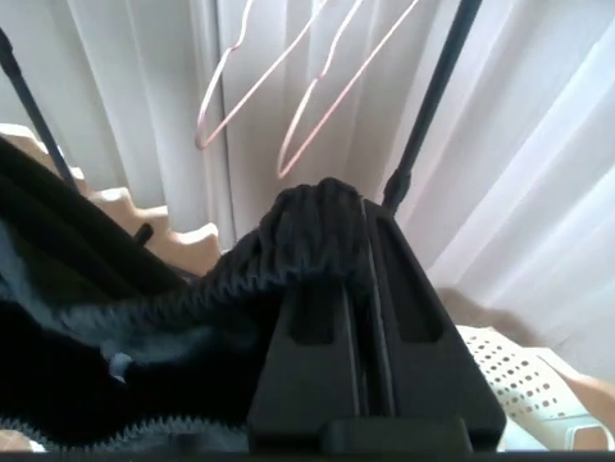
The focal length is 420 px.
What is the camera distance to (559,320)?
1.180m

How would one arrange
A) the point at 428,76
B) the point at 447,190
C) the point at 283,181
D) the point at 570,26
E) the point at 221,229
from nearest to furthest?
the point at 570,26 < the point at 428,76 < the point at 447,190 < the point at 283,181 < the point at 221,229

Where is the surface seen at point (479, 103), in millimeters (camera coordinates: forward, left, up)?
(802, -335, 248)

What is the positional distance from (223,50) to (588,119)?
2.294 ft

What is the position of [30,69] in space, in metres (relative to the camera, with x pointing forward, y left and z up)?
(1.206, 0.793, 0.460)

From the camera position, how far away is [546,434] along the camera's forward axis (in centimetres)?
100.8

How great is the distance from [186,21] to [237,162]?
0.358 meters

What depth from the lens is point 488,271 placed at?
113.9 cm

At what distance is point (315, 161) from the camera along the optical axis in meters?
1.049

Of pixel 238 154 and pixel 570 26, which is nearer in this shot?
pixel 570 26

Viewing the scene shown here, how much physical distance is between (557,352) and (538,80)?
3.230ft

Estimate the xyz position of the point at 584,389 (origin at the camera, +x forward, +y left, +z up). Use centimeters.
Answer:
(134.3, -91.5, -52.2)

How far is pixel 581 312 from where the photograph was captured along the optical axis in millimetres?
1115

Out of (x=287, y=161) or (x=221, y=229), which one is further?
(x=221, y=229)

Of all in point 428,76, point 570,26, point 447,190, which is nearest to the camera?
point 570,26

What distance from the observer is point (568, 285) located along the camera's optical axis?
1.052 m

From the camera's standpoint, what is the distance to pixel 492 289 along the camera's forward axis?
1.190 metres

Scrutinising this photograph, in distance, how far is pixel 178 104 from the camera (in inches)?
41.85

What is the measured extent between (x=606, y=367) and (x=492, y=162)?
0.897m

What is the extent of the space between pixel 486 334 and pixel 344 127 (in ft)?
2.097

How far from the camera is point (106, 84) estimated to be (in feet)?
3.584

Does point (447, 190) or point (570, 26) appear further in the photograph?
point (447, 190)

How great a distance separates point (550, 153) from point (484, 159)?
0.121 m
